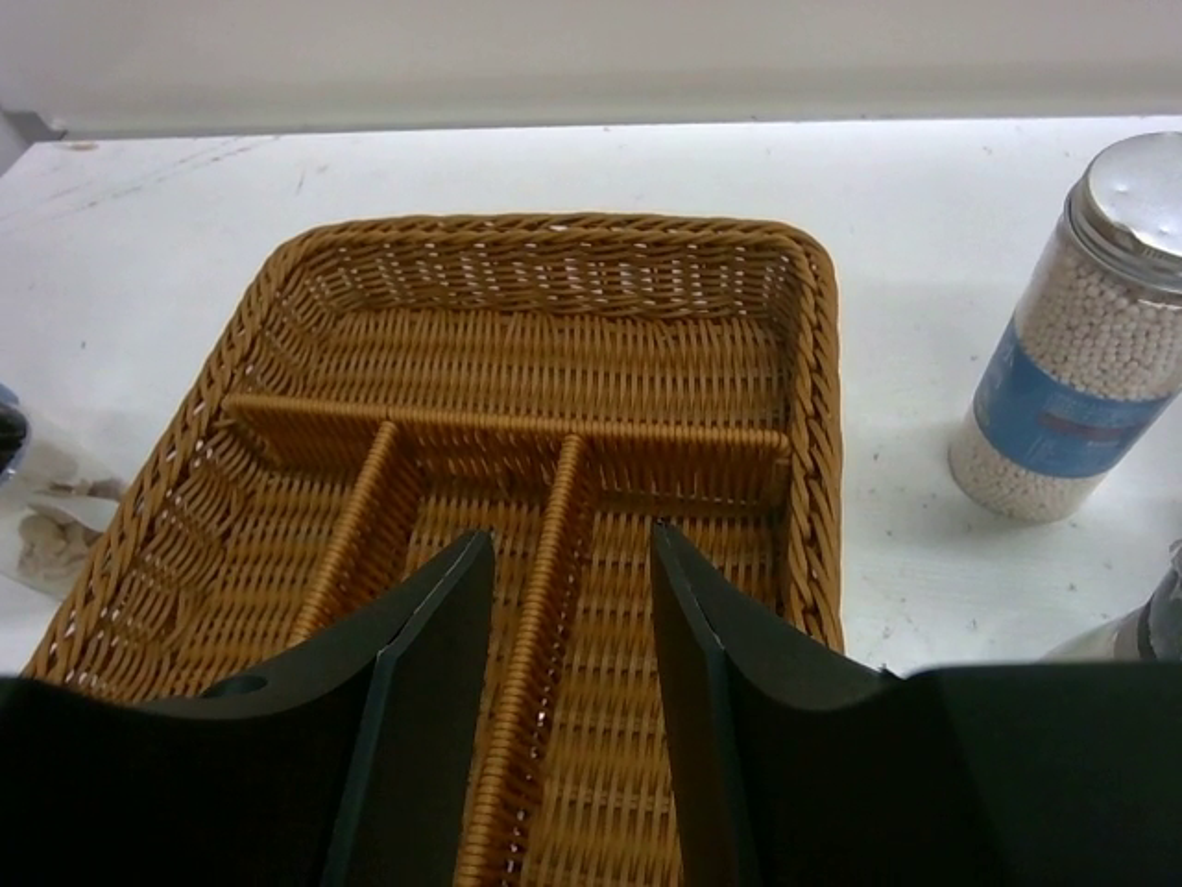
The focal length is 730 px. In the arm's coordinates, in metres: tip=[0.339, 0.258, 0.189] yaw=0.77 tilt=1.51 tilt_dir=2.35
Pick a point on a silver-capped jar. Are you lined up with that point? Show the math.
Silver-capped jar: at (1085, 368)
Going straight down, the gripper lands at: (648, 746)
Gap right in the image ≈ 0.158 m
Gap up in the image ≈ 0.088 m
Image right, in the arm's axes = (cos(yaw), sin(yaw)) = (cos(0.77), sin(0.77)) = (0.718, 0.696)
Image up, in the arm's axes = (-sin(yaw), cos(yaw)) = (-0.696, 0.718)
Move = gap right × image right + gap up × image up = 0.158 × (0.718, 0.696) + 0.088 × (-0.696, 0.718) = (0.052, 0.173) m
New position = tip + move = (0.339, 0.258) + (0.052, 0.173) = (0.391, 0.431) m
Length of the move = √(0.052² + 0.173²) = 0.181 m
Lined up (within 0.02 m)? 0.181 ≥ 0.02, so no
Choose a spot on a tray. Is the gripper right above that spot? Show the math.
Tray: at (560, 383)
Going straight down, the gripper lands at: (648, 746)
Gap right in the image ≈ -0.037 m
Gap up in the image ≈ 0.180 m
Image right, in the arm's axes = (cos(yaw), sin(yaw)) = (cos(0.77), sin(0.77)) = (0.718, 0.696)
Image up, in the arm's axes = (-sin(yaw), cos(yaw)) = (-0.696, 0.718)
Move = gap right × image right + gap up × image up = -0.037 × (0.718, 0.696) + 0.180 × (-0.696, 0.718) = (-0.152, 0.103) m
New position = tip + move = (0.339, 0.258) + (-0.152, 0.103) = (0.187, 0.361) m
Length of the move = √((-0.152)² + 0.103²) = 0.184 m
Lined up (within 0.02 m)? 0.184 ≥ 0.02, so no
